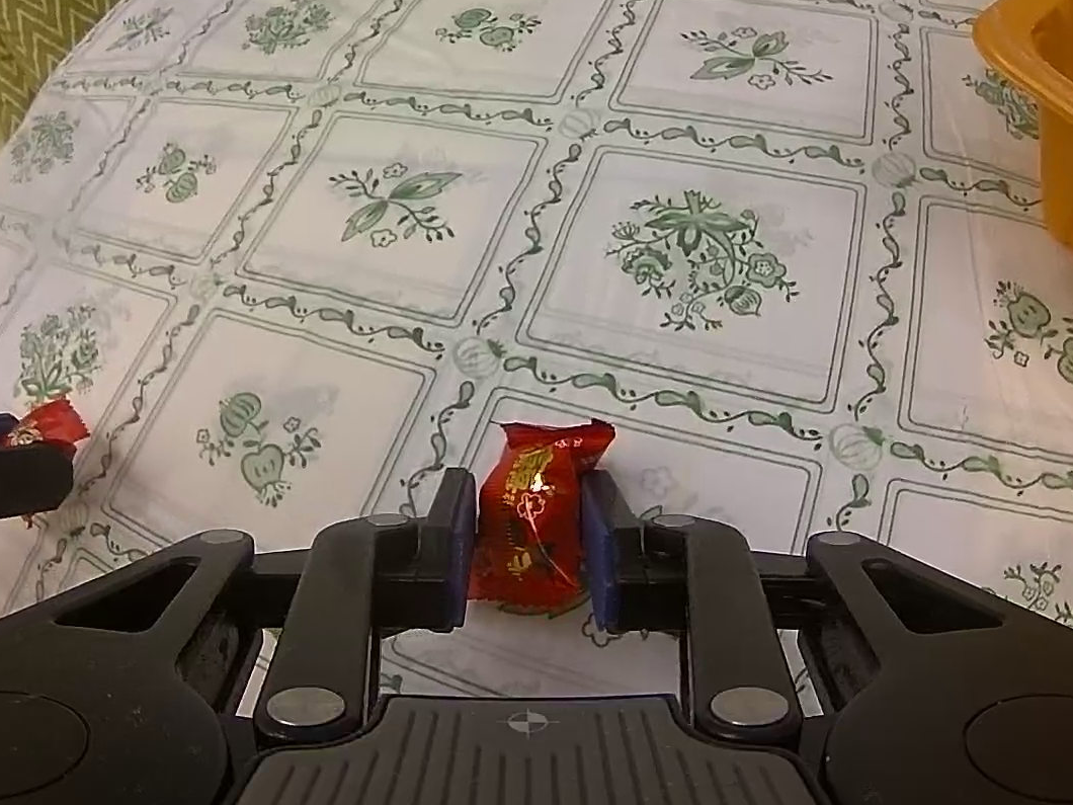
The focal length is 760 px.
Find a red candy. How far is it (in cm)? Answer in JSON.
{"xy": [525, 559], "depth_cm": 12.8}
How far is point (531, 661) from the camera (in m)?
0.152
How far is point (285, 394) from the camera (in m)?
0.204
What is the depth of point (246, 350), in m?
0.215
